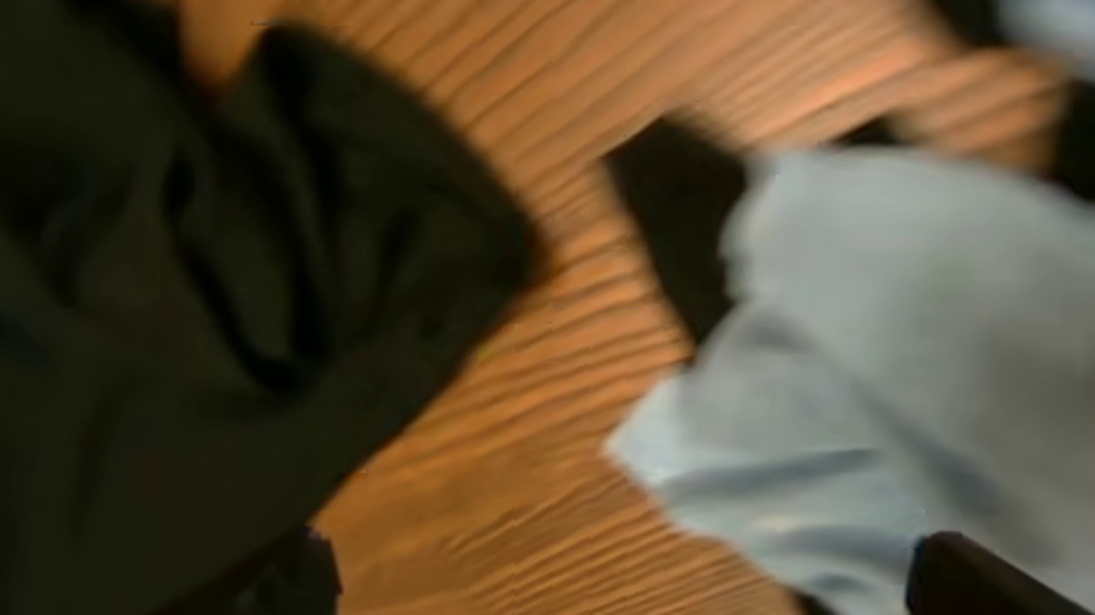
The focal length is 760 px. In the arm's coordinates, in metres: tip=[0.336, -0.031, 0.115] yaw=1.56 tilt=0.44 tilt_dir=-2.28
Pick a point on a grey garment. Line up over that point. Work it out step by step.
Grey garment: pixel (1037, 373)
Going straight down, the gripper lands at: (760, 373)
Offset right in the image ≈ 0.060 m
Offset up in the image ≈ 0.010 m
Image right, in the arm's axes = (cos(yaw), sin(yaw)) = (cos(1.56), sin(1.56)) = (0.011, 1.000)
Image up, in the arm's axes = (-sin(yaw), cos(yaw)) = (-1.000, 0.011)
Move = offset right × image right + offset up × image up = 0.060 × (0.011, 1.000) + 0.010 × (-1.000, 0.011) = (-0.009, 0.060) m
Target = tip + move = (0.336, -0.031) + (-0.009, 0.060) = (0.327, 0.029) m
Length of the move = √((-0.009)² + 0.060²) = 0.061 m
Lined up before moving (within 0.02 m)? 0.061 ≥ 0.02, so no
